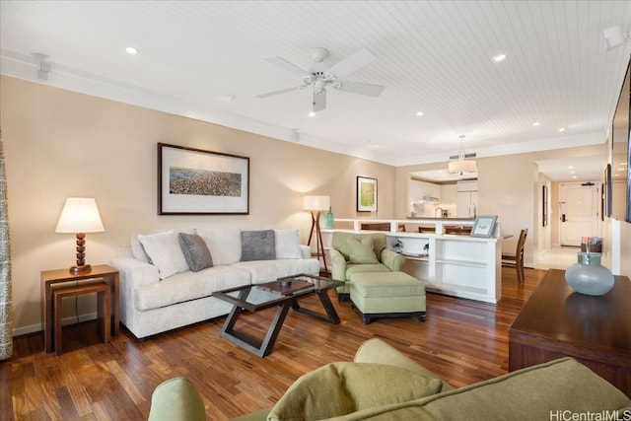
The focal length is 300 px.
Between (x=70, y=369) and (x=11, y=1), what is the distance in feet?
8.73

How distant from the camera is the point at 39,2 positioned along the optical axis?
209cm

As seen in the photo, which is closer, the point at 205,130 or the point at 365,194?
the point at 205,130

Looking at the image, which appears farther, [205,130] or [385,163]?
[385,163]

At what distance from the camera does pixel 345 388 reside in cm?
61

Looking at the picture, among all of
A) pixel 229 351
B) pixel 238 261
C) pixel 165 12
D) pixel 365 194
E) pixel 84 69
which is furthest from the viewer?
pixel 365 194

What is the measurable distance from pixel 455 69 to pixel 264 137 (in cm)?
299

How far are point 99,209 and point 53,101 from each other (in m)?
1.15

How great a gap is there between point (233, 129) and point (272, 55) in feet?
6.44

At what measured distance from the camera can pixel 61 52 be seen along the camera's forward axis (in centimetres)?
276

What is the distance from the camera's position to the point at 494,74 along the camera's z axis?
3150 millimetres

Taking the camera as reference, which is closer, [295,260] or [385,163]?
[295,260]

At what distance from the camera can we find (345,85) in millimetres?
2695

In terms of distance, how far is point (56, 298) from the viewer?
8.24 ft

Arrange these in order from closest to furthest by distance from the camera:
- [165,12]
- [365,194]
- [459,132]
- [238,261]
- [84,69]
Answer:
[165,12]
[84,69]
[238,261]
[459,132]
[365,194]

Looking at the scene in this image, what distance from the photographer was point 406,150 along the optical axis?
7.09 meters

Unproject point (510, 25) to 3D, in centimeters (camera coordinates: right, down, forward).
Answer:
(151, -144, 234)

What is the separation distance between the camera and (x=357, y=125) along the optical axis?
5082 millimetres

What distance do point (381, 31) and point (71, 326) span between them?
161 inches

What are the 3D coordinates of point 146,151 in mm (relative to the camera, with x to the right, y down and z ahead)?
(-2057, -720, 3660)

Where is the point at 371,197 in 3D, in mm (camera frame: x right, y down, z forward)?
(1364, -314, 7367)

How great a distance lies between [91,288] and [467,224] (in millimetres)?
4612

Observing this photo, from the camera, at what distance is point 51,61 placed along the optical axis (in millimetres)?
2920
